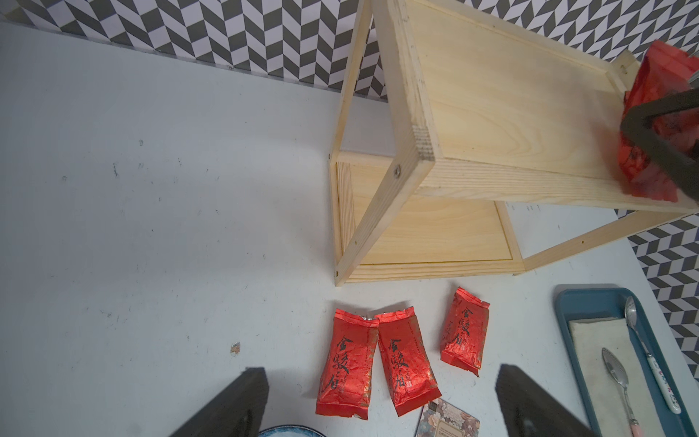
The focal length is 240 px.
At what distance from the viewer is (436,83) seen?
0.551 feet

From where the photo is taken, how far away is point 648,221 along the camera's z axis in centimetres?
25.4

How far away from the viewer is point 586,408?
35.6 cm

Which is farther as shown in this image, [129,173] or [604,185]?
[129,173]

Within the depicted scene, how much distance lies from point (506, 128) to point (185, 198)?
343mm

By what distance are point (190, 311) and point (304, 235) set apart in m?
0.143

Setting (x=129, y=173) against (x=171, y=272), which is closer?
(x=171, y=272)

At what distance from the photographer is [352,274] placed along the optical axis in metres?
0.303

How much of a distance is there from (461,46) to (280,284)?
0.285 metres

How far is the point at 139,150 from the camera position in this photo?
299 millimetres

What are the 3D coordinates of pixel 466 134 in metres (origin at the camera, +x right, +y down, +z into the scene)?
(0.065, -0.059, 0.159)

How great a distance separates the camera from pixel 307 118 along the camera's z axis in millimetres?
394

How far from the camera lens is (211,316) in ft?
0.854

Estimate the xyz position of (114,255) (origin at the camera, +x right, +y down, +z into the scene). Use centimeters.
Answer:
(-26.3, 2.4, 25.3)

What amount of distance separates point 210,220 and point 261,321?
5.09 inches

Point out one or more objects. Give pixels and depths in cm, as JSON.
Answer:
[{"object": "red bags", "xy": [346, 363], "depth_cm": 26.3}]

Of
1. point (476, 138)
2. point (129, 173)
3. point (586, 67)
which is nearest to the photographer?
point (476, 138)

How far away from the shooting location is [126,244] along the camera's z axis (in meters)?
0.260
